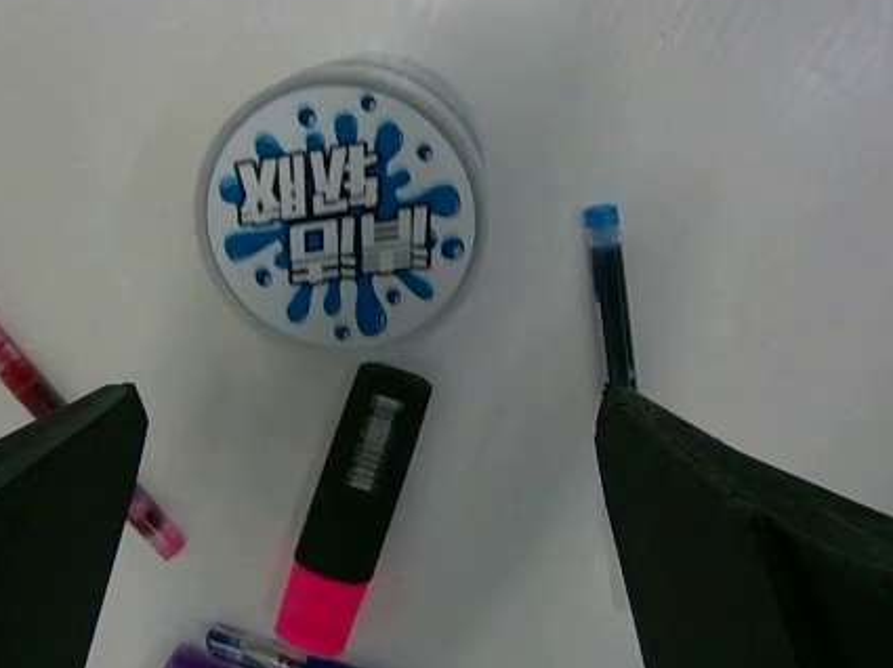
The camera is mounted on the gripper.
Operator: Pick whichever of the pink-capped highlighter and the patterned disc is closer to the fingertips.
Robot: patterned disc
